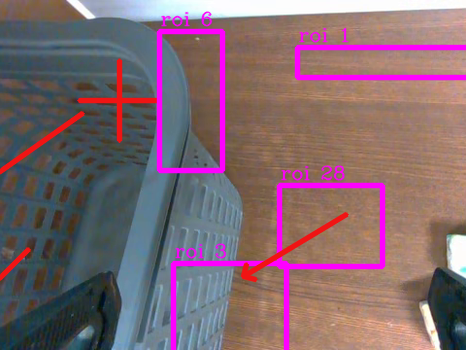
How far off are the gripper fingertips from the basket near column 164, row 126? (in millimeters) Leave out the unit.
102
